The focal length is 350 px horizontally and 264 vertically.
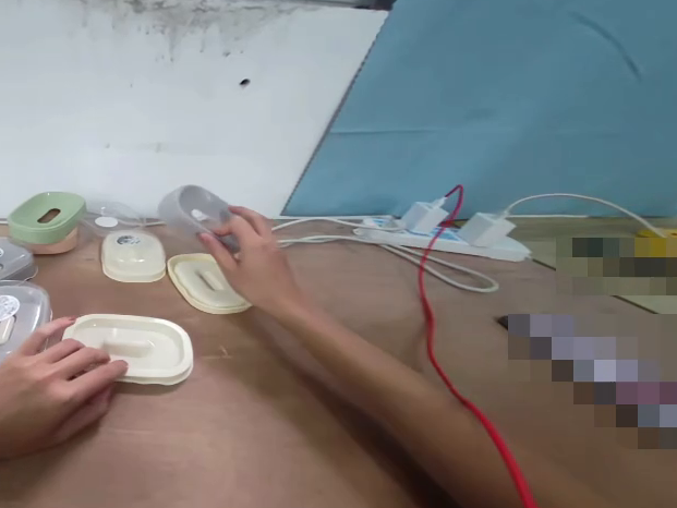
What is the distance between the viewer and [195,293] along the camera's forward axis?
1.439ft

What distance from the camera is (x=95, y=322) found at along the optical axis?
310mm

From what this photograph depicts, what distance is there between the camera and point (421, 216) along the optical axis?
0.79 metres

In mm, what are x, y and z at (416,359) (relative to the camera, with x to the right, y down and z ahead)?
(72, 151, 511)

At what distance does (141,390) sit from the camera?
0.30 m

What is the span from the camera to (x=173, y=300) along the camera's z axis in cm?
41.9

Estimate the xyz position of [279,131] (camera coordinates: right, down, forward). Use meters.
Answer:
(-0.071, -0.258, 0.601)

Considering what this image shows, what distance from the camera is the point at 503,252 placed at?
0.85 m

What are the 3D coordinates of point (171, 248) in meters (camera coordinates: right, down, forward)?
(-0.252, -0.008, 0.602)

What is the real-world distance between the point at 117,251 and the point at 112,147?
22.0cm

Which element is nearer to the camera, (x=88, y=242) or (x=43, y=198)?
(x=43, y=198)

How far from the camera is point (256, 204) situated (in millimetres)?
715

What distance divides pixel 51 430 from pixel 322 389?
0.26 m

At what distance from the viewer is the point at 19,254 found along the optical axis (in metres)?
0.32

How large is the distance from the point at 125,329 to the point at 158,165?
362mm

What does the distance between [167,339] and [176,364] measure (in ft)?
0.11

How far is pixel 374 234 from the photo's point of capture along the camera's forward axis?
0.77 m

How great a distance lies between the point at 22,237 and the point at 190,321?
0.865 feet

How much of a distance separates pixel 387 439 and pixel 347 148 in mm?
549
